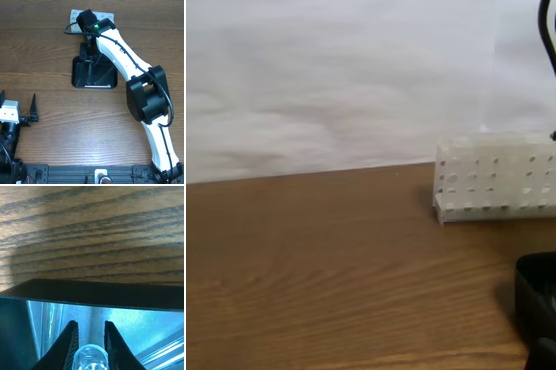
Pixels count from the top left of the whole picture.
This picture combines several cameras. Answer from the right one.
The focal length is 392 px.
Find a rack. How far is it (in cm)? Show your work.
Location: (509, 181)
Edge pixels: (503, 134), (507, 218)
Apparent size = sqrt((507 - 503)^2 + (218 - 134)^2) = 84 px
Physical size: about 10.4 cm
Depth = focal length * physical size / apparent size = 392 * 10.4 / 84 = 48.5 cm
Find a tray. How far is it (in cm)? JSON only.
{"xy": [533, 300], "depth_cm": 30.1}
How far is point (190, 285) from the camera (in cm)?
40.5
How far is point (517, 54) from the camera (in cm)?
57.5
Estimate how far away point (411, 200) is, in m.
0.54
